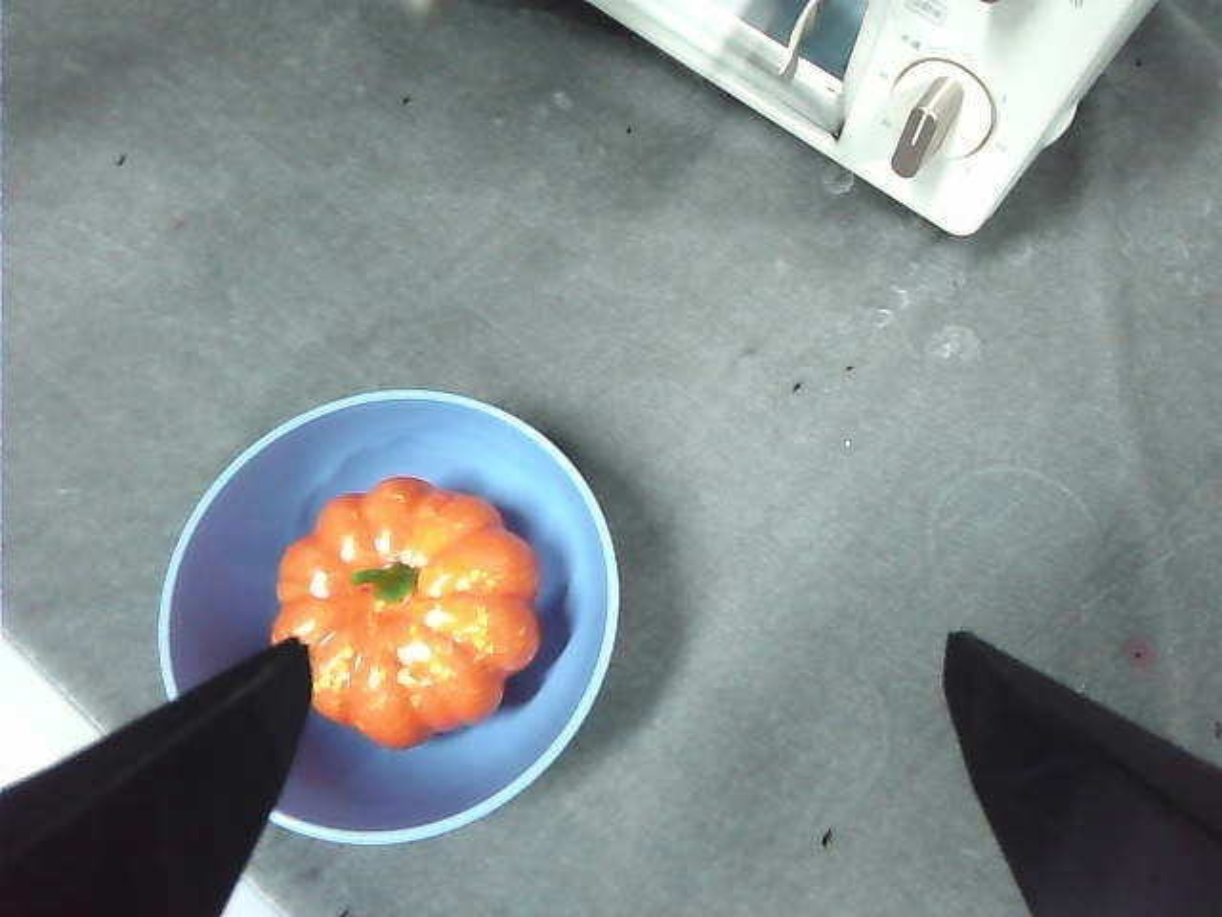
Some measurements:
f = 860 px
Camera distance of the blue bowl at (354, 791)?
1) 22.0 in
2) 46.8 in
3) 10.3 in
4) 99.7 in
3) 10.3 in

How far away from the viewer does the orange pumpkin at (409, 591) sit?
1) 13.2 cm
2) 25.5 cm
2) 25.5 cm

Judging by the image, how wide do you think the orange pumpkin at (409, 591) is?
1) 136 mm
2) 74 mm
2) 74 mm

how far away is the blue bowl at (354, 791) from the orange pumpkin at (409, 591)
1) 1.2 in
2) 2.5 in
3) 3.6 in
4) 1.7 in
2) 2.5 in

